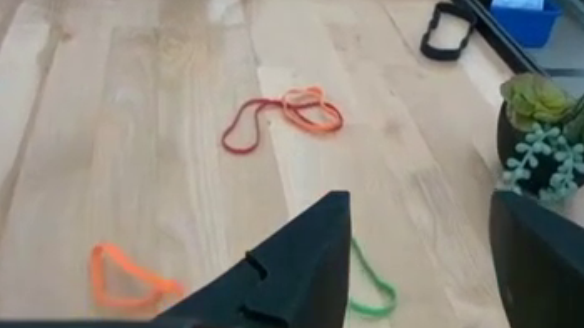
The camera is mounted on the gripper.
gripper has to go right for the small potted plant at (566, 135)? Yes
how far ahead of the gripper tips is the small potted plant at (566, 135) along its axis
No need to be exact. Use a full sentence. Projected onto the approach axis, the distance from the fingertips to the small potted plant at (566, 135) comes to 29 cm.
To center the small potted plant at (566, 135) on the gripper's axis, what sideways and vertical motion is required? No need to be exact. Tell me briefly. Go 14 cm right and 10 cm down.
